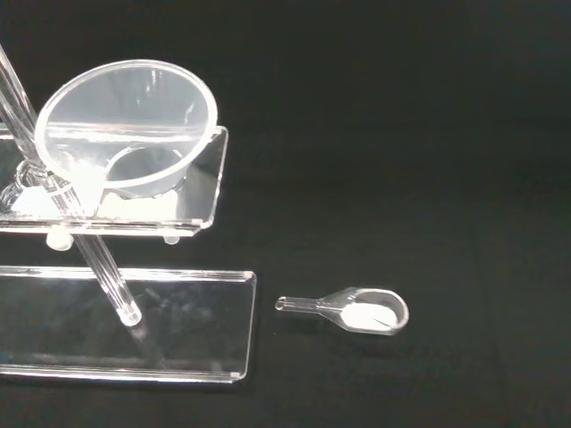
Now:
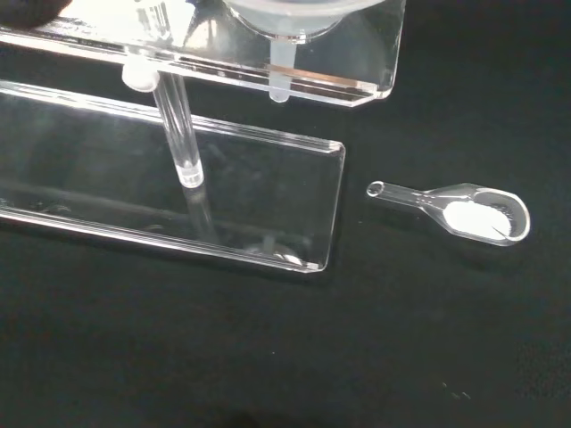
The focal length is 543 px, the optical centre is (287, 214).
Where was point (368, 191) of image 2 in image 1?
[276, 306]
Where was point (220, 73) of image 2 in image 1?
[103, 228]
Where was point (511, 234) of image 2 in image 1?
[397, 324]
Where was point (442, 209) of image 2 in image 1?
[339, 312]
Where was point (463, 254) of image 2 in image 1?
[360, 346]
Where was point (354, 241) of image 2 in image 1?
[269, 349]
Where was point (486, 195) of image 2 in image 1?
[370, 295]
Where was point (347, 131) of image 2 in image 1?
[259, 262]
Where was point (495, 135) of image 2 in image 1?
[377, 248]
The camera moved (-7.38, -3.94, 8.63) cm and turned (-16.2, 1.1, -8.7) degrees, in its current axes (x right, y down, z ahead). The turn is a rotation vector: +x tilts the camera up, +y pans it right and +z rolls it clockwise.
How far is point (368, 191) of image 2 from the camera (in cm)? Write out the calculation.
In image 1: (276, 306)
Lens distortion: small
Corrected for the turn = (276, 306) rotated by (16.2, -1.1, 8.7) degrees = (264, 148)
Disparity in x = 264 - 368 = -104 px
Pixels from centre = 264 - 287 = -23 px
Depth = (focal length * move right - pixels from centre * move ahead) / disparity = (543 * (-7.38) - (-23) * 8.63) / (-104) = (-4007.34 - (-198.49)) / (-104) = -3808.85 / (-104) = 36.6 cm
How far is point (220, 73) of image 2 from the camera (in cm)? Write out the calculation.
In image 1: (103, 228)
Lens distortion: small
Corrected for the turn = (103, 228) rotated by (16.2, -1.1, 8.7) degrees = (95, 41)
Disparity in x = 95 - 220 = -125 px
Pixels from centre = 95 - 287 = -192 px
Depth = (focal length * move right - pixels from centre * move ahead) / disparity = (543 * (-7.38) - (-192) * 8.63) / (-125) = (-4007.34 - (-1656.96)) / (-125) = -2350.38 / (-125) = 18.8 cm
